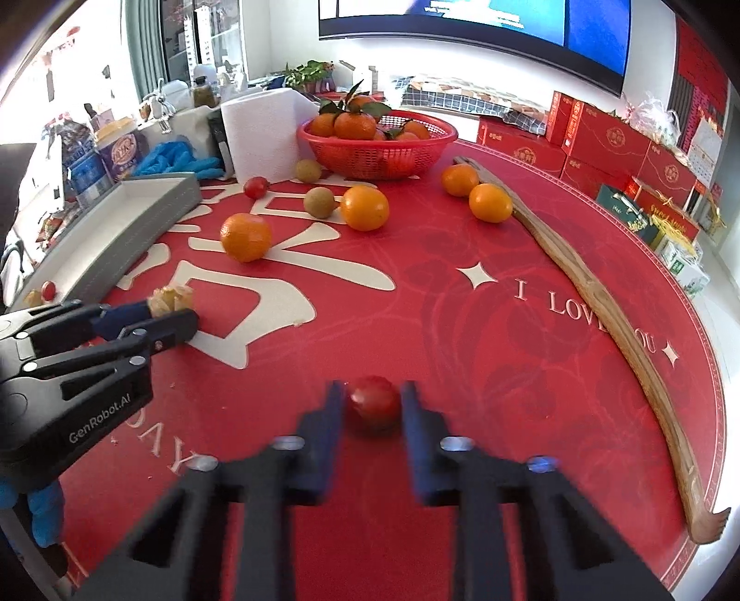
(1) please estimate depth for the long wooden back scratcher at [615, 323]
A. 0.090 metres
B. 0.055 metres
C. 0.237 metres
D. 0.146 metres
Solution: D. 0.146 metres
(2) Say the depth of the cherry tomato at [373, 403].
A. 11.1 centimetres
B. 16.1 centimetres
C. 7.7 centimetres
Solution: A. 11.1 centimetres
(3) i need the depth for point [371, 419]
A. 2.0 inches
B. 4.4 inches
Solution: B. 4.4 inches
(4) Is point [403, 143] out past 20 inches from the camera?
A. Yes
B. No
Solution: B. No
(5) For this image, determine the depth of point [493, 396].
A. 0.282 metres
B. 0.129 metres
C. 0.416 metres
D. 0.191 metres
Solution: B. 0.129 metres
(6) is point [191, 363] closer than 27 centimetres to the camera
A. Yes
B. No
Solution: A. Yes
